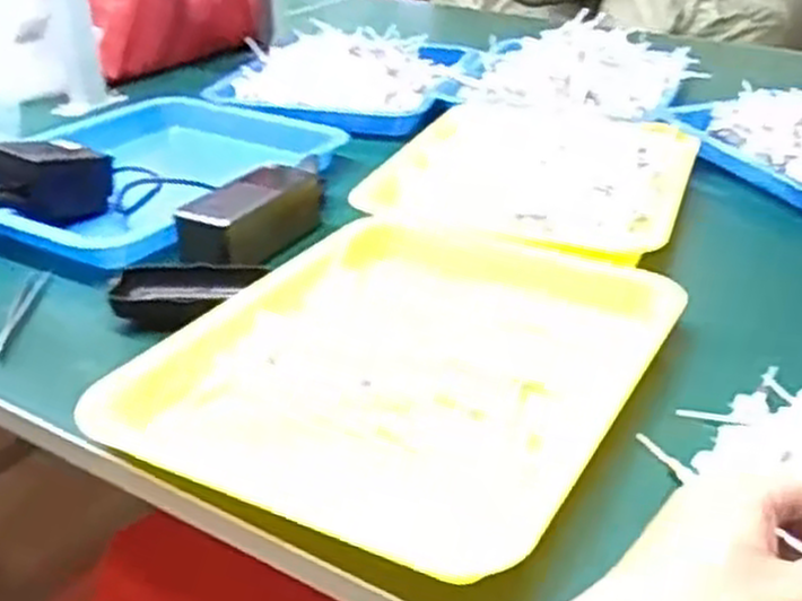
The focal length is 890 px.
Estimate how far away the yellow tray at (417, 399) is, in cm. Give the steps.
Endpoints: (103, 376), (537, 545)
Actual size ≈ 29.0 cm
Size in pixels = √((537 - 103)² + (545 - 376)²) = 466 px
Distance = focal length · actual size / size in pixels = 890 · 29.0 / 466 = 55.4 cm
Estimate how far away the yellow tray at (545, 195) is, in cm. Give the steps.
Endpoints: (364, 177), (671, 239)
Actual size ≈ 28.0 cm
Size in pixels = √((671 - 364)² + (239 - 177)²) = 313 px
Distance = focal length · actual size / size in pixels = 890 · 28.0 / 313 = 79.6 cm
